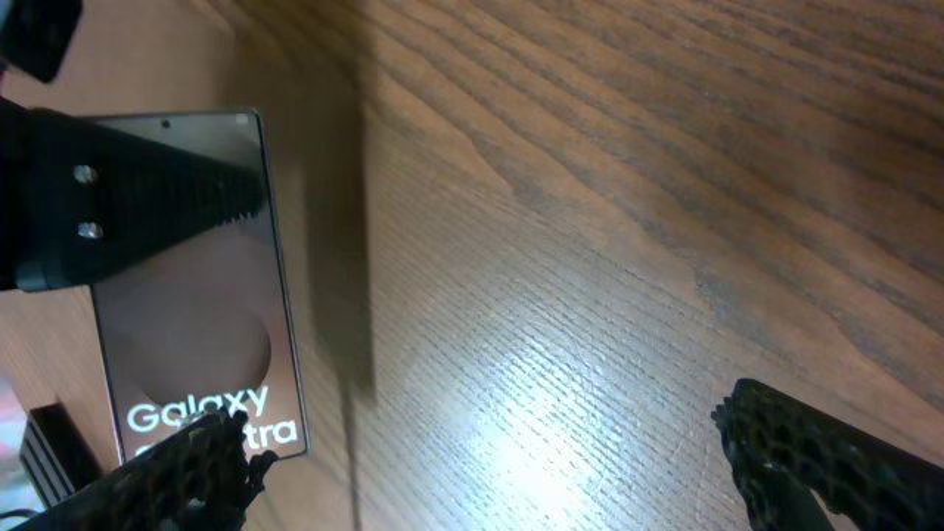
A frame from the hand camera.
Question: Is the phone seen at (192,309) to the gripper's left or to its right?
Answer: It's left for the phone seen at (192,309).

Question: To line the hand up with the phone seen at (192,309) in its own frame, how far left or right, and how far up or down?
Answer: Shift 11.9 cm to the left and 3.2 cm down.

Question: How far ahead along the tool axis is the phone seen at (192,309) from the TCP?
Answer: 10.6 cm.

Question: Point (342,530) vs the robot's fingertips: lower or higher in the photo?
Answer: In the photo, point (342,530) appears lower than the robot's fingertips.

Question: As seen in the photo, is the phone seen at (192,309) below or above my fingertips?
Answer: The phone seen at (192,309) appears above the fingertips in the photo.

